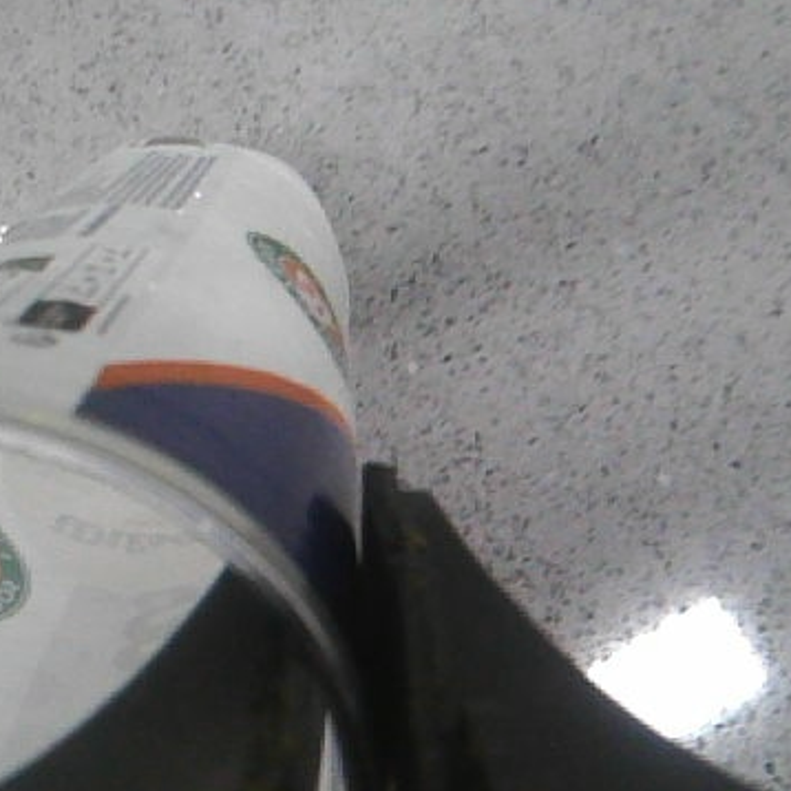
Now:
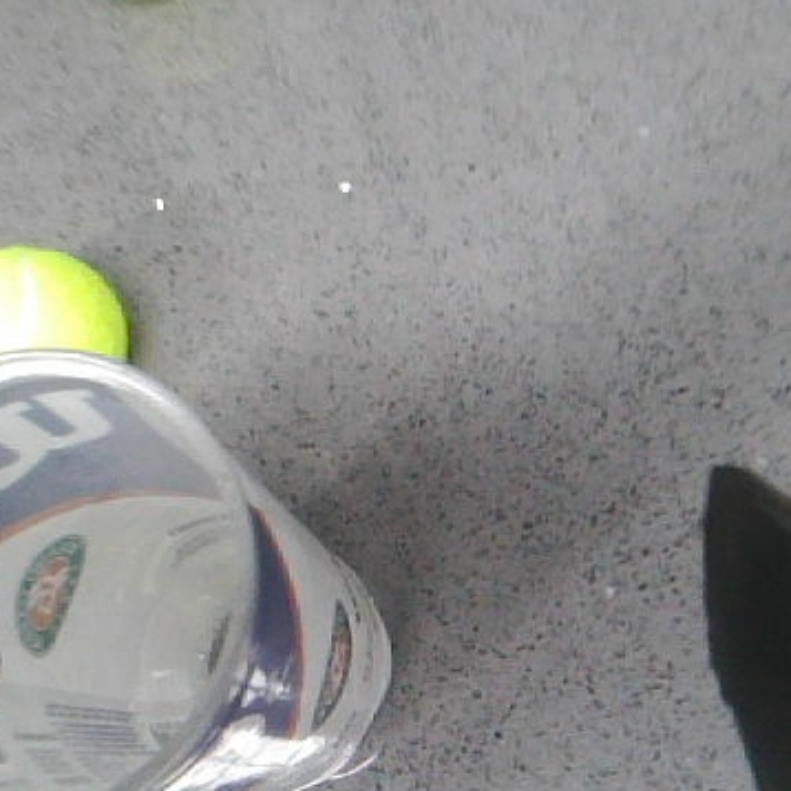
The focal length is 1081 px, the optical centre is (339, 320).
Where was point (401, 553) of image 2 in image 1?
hidden
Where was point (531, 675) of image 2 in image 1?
hidden
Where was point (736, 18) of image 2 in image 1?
out of view
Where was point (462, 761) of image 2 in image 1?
hidden
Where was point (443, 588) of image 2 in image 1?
hidden
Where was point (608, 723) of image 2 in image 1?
hidden
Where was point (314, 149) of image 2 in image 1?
out of view
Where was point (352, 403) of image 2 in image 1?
hidden
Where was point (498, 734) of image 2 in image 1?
hidden
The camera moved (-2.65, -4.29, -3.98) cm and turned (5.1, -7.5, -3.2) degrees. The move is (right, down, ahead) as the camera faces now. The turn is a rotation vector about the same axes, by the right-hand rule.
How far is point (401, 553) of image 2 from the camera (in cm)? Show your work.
Same point in image 1: hidden, so can't triangulate
Estimated depth ≈ 36.7 cm
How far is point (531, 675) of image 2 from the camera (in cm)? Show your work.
Same point in image 1: hidden, so can't triangulate
Estimated depth ≈ 34.6 cm
